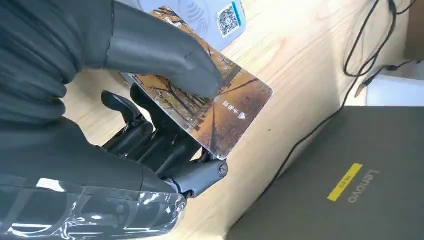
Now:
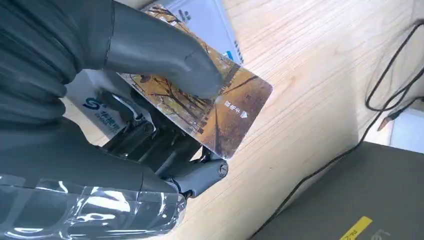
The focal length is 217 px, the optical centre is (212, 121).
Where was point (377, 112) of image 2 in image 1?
[354, 78]
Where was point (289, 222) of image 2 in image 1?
[289, 183]
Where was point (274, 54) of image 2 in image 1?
[267, 17]
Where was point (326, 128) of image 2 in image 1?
[313, 93]
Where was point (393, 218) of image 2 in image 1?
[379, 159]
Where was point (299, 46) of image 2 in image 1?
[287, 10]
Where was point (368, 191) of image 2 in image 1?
[355, 143]
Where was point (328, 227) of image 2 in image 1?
[325, 178]
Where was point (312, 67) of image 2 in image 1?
[298, 31]
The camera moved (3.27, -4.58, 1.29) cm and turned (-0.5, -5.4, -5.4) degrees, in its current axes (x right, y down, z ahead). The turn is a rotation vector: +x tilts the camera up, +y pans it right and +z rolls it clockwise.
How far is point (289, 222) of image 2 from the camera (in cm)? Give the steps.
In image 1: (289, 183)
Lens distortion: small
With the camera's turn undone = (289, 183) rotated by (0.5, 5.4, 5.4) degrees = (306, 191)
Shift in y = 191 − 222 = -31 px
Pixels from centre = 191 − 121 = 70 px
Depth = (focal length × move down − pixels from centre × move ahead) / shift = (217 × (-4.58) − 70 × 1.29) / (-31) = (-993.86 − 90.3) / (-31) = -1084.16 / (-31) = 35.0 cm
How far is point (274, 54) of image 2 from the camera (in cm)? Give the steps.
In image 1: (267, 17)
Lens distortion: small
With the camera's turn undone = (267, 17) rotated by (0.5, 5.4, 5.4) degrees = (300, 18)
Shift in y = 18 − 54 = -36 px
Pixels from centre = 18 − 121 = -103 px
Depth = (focal length × move down − pixels from centre × move ahead) / shift = (217 × (-4.58) − (-103) × 1.29) / (-36) = (-993.86 − (-132.87)) / (-36) = -860.99 / (-36) = 23.9 cm
